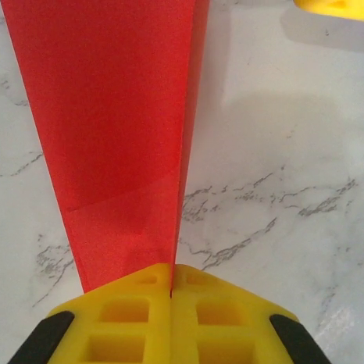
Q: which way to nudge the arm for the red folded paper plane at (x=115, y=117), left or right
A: left
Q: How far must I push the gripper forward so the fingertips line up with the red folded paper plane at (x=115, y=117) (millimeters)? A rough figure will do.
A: 46 millimetres
